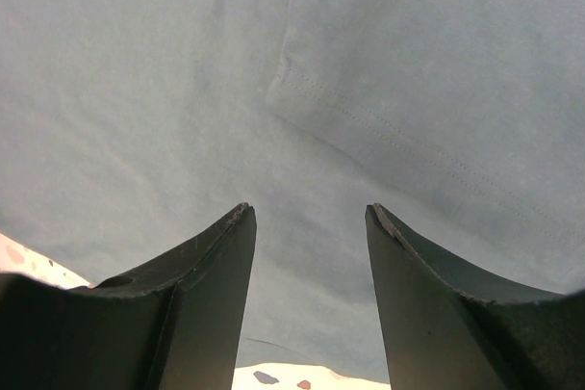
### What's the forward offset of the blue cloth at (x=190, y=72) from the fingertips along the tool axis in centimetres? Number only.
9.4

### Quick one: lateral offset from the jaws to the blue cloth at (x=190, y=72) in centimetres? Number only. Use signs: + is left.
+6.8

### In which lateral direction, left or right, does the sleeve hem at (x=401, y=149) sit relative to the gripper?
right

### Distance the end effector must still advance to draw even with the sleeve hem at (x=401, y=149) in centimetres? Number only.
4.8

